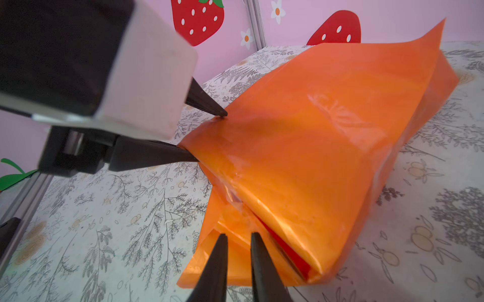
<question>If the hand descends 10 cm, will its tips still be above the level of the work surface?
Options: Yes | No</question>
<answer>No</answer>
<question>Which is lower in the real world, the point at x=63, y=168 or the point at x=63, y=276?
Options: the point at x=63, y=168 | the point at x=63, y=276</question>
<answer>the point at x=63, y=276</answer>
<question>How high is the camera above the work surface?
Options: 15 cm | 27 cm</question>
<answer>15 cm</answer>
